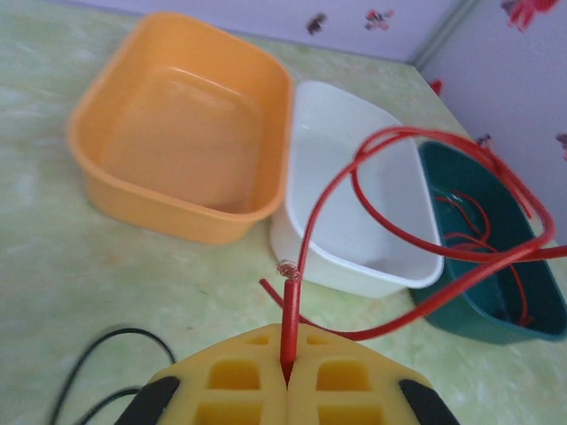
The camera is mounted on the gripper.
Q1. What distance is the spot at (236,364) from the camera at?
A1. Its depth is about 7.2 cm.

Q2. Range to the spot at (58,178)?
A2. Roughly 27.9 cm from the viewpoint.

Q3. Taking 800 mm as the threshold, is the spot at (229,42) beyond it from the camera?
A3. no

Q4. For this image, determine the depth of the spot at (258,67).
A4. Looks like 40.1 cm.

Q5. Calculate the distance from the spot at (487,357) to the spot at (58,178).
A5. Roughly 44.7 cm in a straight line.

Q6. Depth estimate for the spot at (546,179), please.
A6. That's 63.7 cm.

